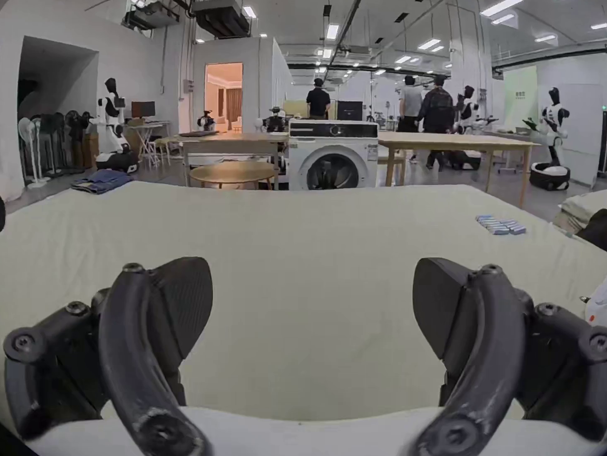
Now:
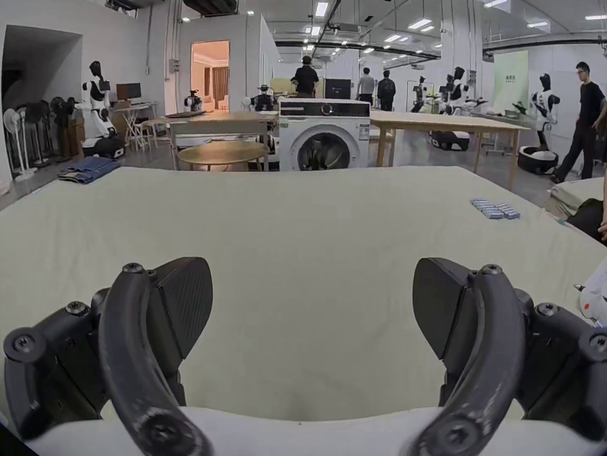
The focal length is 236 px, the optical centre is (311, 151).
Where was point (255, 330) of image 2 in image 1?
[252, 332]
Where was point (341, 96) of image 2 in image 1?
[353, 117]
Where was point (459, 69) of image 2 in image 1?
[469, 88]
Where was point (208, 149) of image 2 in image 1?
[220, 169]
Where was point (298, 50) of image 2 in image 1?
[310, 72]
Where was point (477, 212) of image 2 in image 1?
[482, 228]
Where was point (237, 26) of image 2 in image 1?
[250, 48]
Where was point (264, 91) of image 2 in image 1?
[276, 112]
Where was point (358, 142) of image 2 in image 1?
[366, 162]
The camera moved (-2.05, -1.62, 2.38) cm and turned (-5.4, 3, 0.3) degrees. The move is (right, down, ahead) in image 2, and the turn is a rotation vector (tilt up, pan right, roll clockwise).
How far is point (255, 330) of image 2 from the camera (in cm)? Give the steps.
Same point in image 1: (252, 332)
Lens distortion: too large to triangulate
Depth ≈ 27.1 cm
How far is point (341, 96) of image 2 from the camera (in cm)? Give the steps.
Same point in image 1: (353, 117)
Lens distortion: small
With the camera's turn undone = (353, 117) rotated by (5.4, -3, -0.3) degrees = (341, 94)
Disparity in y = 94 - 96 = -2 px, too small to triangulate
Depth ≈ 802.6 cm
